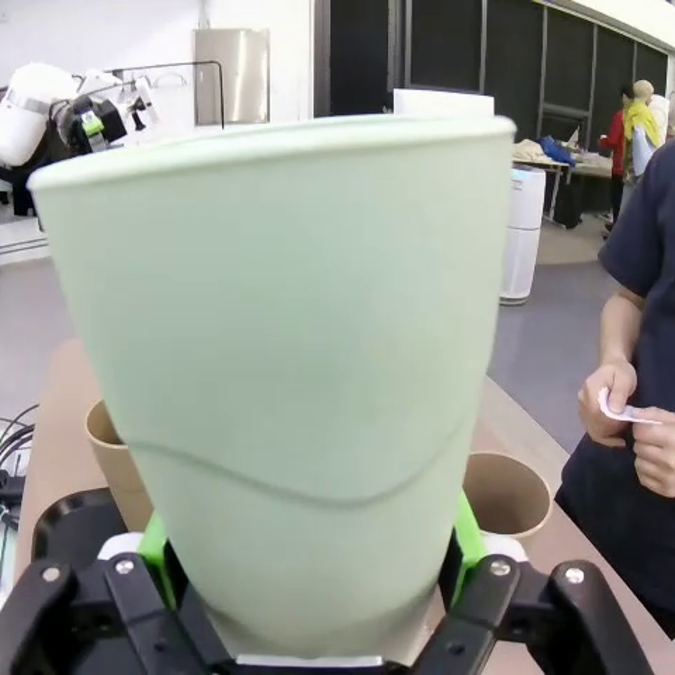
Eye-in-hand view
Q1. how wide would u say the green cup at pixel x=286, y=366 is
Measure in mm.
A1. 64 mm.

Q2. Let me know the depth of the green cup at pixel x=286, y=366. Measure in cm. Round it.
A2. 6 cm.

